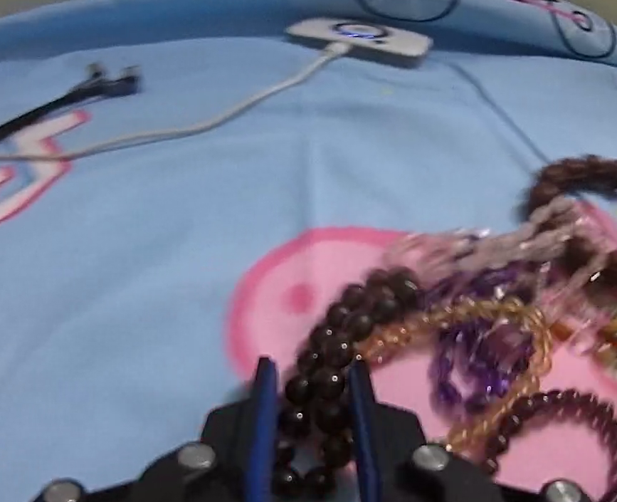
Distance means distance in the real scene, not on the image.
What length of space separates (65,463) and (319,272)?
0.352ft

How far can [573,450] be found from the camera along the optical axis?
0.365 feet

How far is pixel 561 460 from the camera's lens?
109 mm

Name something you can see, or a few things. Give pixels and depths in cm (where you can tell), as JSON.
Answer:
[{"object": "blue cartoon-print sheet", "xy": [90, 285], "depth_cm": 14.9}, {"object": "dark bead bracelet", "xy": [339, 335]}]

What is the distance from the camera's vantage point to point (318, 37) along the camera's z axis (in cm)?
27.6

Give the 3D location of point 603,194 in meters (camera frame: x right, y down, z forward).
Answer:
(0.155, -0.032, 0.193)

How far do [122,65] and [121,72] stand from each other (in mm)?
18

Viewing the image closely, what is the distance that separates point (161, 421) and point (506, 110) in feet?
0.80

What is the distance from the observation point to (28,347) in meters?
0.13

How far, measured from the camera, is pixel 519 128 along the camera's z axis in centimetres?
22.6

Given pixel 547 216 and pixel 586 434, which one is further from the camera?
pixel 547 216

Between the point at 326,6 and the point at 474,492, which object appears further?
the point at 326,6

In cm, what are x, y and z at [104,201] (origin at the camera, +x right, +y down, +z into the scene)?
(-8.9, -2.2, 17.8)

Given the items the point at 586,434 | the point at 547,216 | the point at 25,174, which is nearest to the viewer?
the point at 586,434

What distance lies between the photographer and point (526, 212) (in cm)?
18.0

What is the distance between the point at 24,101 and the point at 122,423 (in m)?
0.24

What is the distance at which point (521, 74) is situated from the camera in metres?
0.28

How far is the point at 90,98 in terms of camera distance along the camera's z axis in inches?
9.61
